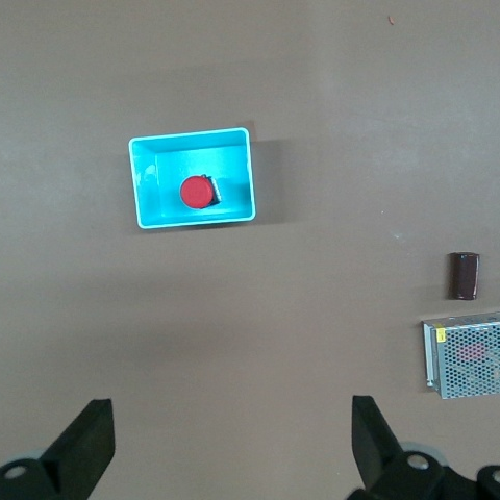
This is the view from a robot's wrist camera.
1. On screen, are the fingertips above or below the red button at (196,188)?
below
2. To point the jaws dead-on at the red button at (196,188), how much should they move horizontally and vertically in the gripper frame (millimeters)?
66 millimeters to the left, 113 millimeters up
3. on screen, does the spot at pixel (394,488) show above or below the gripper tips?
below
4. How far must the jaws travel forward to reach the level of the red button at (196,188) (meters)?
0.323 meters
